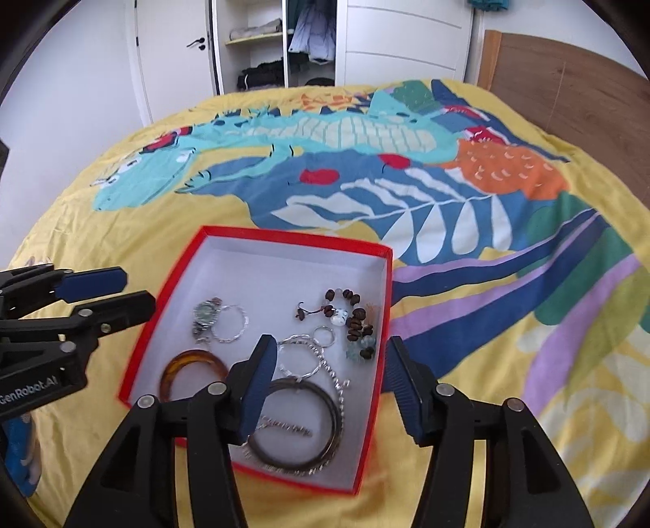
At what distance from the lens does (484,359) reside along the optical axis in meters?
0.18

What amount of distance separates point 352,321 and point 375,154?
32.7cm

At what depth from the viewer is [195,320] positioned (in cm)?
21.9

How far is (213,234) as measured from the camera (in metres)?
0.25

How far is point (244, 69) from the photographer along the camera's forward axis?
3.794ft

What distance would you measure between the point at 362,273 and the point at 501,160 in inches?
14.05

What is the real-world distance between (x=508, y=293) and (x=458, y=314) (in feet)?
0.24

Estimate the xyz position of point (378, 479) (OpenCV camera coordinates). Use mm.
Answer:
(34, 144, 133)

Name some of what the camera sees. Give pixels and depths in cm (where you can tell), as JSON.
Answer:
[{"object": "dark bangle", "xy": [297, 423]}, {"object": "small ring", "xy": [325, 337]}, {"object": "yellow bedspread", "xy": [447, 183], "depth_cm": 35.4}, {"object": "white wardrobe", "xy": [280, 45]}, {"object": "brown beaded bracelet", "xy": [354, 317]}]

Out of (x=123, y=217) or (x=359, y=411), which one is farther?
(x=123, y=217)

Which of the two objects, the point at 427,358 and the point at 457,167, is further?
the point at 457,167

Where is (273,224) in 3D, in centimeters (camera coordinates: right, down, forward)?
(-6.8, -6.2, 28.6)

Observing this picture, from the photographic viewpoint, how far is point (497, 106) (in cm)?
48.6

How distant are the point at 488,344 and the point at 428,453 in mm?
112

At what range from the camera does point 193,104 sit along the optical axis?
1430 mm

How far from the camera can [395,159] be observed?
40.1 cm

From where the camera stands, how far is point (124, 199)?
369 millimetres

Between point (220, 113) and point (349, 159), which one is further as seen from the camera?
point (220, 113)
